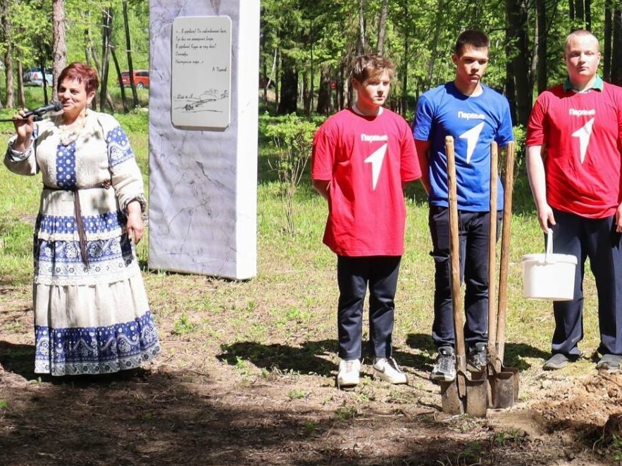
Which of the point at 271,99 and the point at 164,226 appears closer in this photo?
the point at 164,226

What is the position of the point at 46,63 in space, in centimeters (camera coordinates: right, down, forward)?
(-1498, -958, 5435)

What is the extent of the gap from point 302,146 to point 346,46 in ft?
81.1

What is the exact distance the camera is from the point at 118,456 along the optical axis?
453 centimetres

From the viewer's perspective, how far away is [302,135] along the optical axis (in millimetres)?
14432

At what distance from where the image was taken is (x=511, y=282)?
29.6 ft

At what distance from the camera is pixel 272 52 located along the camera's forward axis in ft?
162

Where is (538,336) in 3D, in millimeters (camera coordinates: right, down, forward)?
(1646, 752, 7101)

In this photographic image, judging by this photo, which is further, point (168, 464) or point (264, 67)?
point (264, 67)

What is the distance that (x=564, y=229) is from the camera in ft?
19.7

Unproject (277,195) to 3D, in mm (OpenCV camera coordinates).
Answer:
(-536, -609, 15688)

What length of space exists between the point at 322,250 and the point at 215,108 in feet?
7.95

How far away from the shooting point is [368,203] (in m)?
5.51

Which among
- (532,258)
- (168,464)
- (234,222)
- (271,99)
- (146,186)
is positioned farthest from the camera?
(271,99)

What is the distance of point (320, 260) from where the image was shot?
10224 millimetres

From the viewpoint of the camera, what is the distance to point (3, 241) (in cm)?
1105

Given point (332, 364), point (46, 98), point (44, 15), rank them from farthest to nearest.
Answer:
point (46, 98)
point (44, 15)
point (332, 364)

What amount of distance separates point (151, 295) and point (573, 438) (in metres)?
4.75

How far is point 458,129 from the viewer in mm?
5579

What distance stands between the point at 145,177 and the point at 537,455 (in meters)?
15.8

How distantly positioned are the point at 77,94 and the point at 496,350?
2.79m

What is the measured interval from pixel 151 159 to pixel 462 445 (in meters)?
5.68

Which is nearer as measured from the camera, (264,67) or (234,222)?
(234,222)
